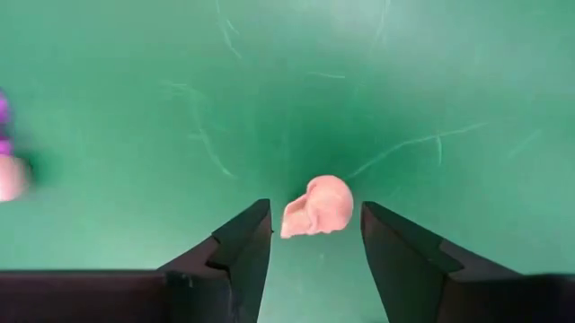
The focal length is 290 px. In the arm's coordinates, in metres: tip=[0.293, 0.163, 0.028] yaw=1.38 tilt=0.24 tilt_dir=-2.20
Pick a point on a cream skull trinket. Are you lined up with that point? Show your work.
Cream skull trinket: pixel (316, 208)
Going straight down, the gripper lands at: (321, 207)
Error right in the picture ≈ -0.002 m
Error up in the picture ≈ 0.000 m
Picture right, in the arm's axes = (cos(yaw), sin(yaw)) = (cos(1.38), sin(1.38)) = (0.190, 0.982)
Picture up, in the arm's axes = (-sin(yaw), cos(yaw)) = (-0.982, 0.190)
Move = error right × picture right + error up × picture up = -0.002 × (0.190, 0.982) + 0.000 × (-0.982, 0.190) = (0.000, -0.002) m
New position = tip + move = (0.293, 0.163) + (0.000, -0.002) = (0.293, 0.161) m
Length of the move = √(0.000² + (-0.002)²) = 0.002 m
Lined up (within 0.02 m)? 0.002 < 0.02, so yes
